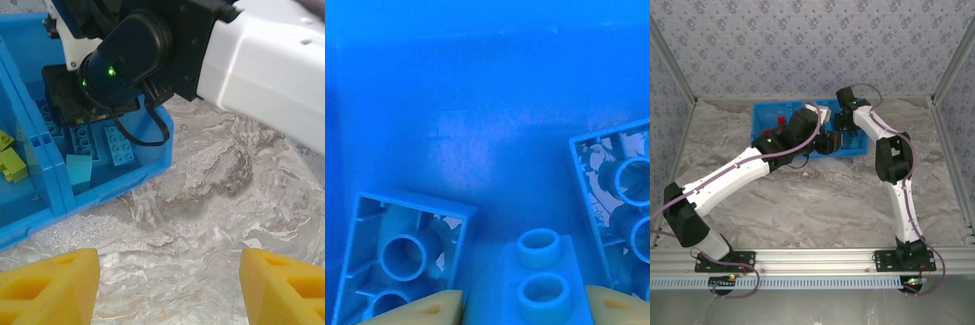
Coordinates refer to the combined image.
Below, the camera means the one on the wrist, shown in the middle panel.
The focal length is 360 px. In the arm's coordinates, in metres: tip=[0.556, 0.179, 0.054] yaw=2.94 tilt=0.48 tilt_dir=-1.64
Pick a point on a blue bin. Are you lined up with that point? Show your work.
Blue bin: at (498, 84)
Going straight down, the gripper lands at: (521, 305)
Offset right in the image ~ -0.009 m
Offset up in the image ~ 0.066 m
Image right, in the arm's axes = (cos(yaw), sin(yaw)) = (cos(2.94), sin(2.94)) = (-0.980, 0.200)
Image up, in the arm's axes = (-sin(yaw), cos(yaw)) = (-0.200, -0.980)
Move = offset right * image right + offset up * image up = -0.009 * (-0.980, 0.200) + 0.066 * (-0.200, -0.980) = (-0.004, -0.066) m
Goal = tip + move = (0.556, 0.179) + (-0.004, -0.066) = (0.552, 0.113) m
Distance to move = sqrt((-0.004)**2 + (-0.066)**2) = 0.066 m
Lined up (within 0.02 m)? 0.066 >= 0.02, so no
